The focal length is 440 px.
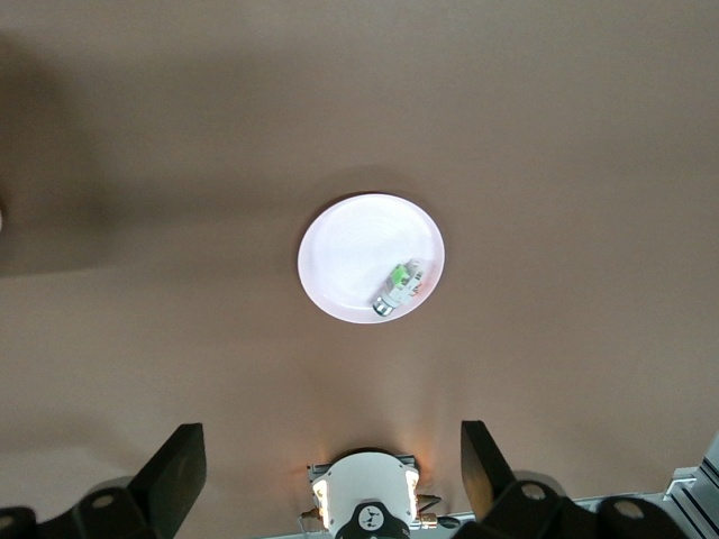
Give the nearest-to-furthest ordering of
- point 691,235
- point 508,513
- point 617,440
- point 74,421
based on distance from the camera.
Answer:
1. point 508,513
2. point 691,235
3. point 74,421
4. point 617,440

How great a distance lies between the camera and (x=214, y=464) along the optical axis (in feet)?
2.402

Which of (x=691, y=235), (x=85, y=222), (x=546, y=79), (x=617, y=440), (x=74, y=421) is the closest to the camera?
(x=546, y=79)

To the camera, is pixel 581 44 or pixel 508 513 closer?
pixel 508 513

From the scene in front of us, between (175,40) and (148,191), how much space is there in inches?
6.46

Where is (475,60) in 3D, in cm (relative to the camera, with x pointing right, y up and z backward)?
(12.0, 22.3, -45.6)

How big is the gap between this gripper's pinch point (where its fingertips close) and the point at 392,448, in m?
0.644

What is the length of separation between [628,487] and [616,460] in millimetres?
109

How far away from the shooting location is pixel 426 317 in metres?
0.620

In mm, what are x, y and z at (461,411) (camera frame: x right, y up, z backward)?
(166, -234, -723)

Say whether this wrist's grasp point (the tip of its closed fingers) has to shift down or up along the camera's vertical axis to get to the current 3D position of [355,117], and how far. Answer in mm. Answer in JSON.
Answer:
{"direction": "up", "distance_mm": 228}

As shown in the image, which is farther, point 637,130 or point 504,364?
point 504,364

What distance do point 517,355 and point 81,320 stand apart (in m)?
0.623

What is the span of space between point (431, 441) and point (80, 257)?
0.607 meters

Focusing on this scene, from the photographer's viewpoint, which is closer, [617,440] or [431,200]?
[431,200]

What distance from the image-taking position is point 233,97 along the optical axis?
17.83 inches

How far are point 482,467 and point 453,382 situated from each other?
59.1cm

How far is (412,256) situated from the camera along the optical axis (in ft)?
1.849

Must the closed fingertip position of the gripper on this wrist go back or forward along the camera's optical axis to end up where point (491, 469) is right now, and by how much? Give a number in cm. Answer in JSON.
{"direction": "back", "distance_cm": 4.8}

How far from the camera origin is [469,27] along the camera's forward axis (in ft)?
1.444

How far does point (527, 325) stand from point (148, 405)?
58.1 centimetres

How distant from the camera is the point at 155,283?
552mm

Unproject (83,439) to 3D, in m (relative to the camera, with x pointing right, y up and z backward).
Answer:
(-0.437, -0.265, -0.676)

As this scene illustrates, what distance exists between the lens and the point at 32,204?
0.488 metres

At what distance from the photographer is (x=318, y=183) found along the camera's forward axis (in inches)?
20.00

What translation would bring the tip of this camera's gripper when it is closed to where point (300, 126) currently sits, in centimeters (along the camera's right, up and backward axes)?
(-5.6, 21.8, -31.0)

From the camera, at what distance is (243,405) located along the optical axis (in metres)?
0.670
